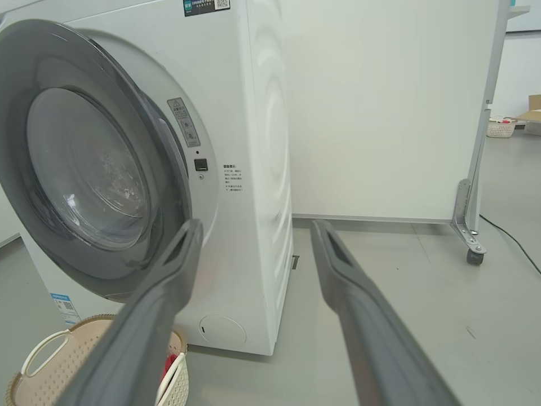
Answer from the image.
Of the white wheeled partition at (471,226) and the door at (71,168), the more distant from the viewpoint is the white wheeled partition.
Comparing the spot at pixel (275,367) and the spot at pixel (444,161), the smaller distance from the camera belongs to the spot at pixel (275,367).
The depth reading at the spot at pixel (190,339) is 0.614 m.
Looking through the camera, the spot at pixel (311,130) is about 0.949 m away.
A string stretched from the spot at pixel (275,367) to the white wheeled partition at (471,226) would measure 0.830 m.
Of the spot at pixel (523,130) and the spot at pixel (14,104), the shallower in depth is the spot at pixel (14,104).
